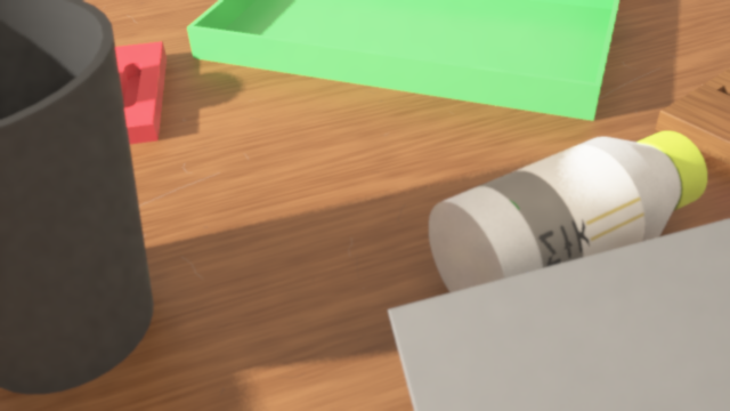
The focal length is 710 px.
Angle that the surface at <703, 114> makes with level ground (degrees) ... 0
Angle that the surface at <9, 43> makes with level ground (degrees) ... 83
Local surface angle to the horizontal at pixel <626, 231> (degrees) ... 73
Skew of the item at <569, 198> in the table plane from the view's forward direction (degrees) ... 62
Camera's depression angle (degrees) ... 40
